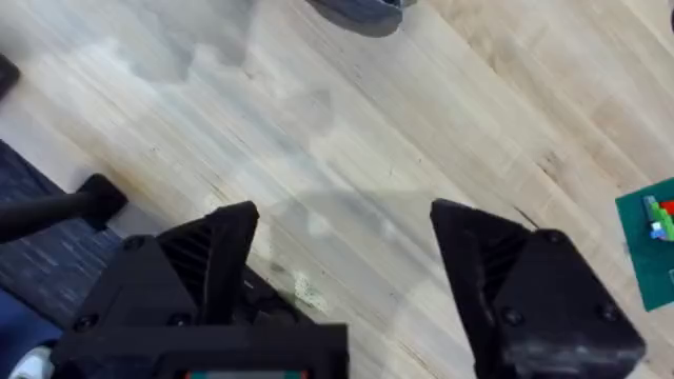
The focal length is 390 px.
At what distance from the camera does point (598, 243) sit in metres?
0.503

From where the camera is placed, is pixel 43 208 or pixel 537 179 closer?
pixel 43 208

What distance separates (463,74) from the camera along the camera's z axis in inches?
18.60

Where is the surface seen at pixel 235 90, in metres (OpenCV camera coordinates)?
(-0.123, -0.109, 0.447)

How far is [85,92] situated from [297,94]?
0.773 feet

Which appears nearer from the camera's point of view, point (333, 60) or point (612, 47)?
point (333, 60)

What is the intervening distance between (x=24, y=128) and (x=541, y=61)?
2.005 ft

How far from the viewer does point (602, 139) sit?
495 millimetres

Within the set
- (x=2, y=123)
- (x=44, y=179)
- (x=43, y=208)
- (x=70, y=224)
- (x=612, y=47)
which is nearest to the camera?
(x=43, y=208)

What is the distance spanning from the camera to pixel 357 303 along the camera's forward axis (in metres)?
0.475

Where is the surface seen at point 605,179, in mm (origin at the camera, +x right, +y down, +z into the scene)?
(341, -6, 498)

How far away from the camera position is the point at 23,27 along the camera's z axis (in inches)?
16.60

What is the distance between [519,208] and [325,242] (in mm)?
249

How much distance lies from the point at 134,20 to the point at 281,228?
28.9 cm

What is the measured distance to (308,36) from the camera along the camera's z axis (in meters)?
0.452

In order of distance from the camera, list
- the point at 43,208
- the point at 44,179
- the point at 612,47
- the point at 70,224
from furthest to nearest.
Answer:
the point at 70,224, the point at 44,179, the point at 612,47, the point at 43,208

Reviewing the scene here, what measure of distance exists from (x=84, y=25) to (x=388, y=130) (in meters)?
0.361

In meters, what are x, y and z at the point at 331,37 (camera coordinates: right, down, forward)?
(-0.012, -0.173, 0.454)

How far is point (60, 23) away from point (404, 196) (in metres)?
0.436

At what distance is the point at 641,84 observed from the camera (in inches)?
19.55

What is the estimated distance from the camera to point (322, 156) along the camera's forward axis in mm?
461

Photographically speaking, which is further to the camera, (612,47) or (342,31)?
(612,47)

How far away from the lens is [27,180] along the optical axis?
1179 mm
